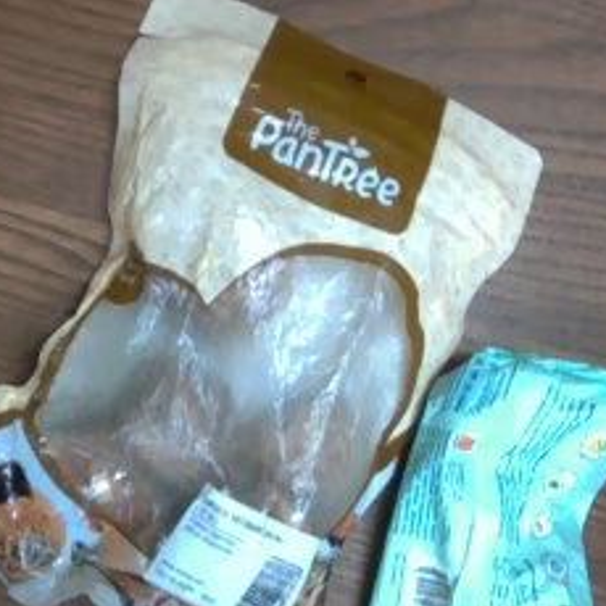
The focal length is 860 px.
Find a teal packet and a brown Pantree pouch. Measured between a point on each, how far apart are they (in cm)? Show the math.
Teal packet: at (538, 422), depth ≈ 28.6 cm
Brown Pantree pouch: at (175, 467), depth ≈ 27.6 cm
Offset in the image plane ≈ 12.2 cm
Depth offset = 28.6 - 27.6 = 1.0 cm
Distance = sqrt(offset in the image plane^2 + depth offset^2) = sqrt(12.2^2 + 1.0^2) = 12.2 cm
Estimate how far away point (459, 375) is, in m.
0.294
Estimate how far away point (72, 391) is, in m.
0.281
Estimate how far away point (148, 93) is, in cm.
28.8
